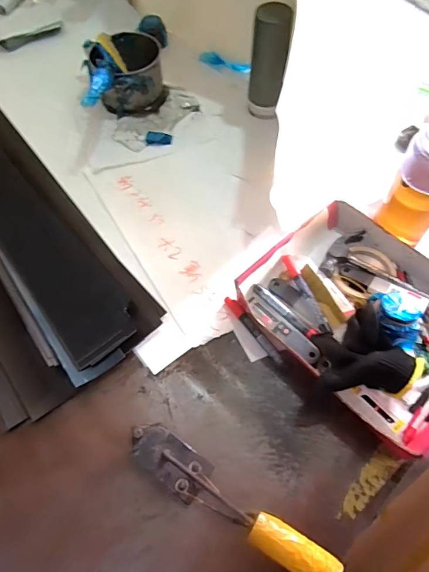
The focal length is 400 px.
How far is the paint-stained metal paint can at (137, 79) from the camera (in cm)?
80.3
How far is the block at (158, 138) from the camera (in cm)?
77.1
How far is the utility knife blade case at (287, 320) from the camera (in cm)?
57.3
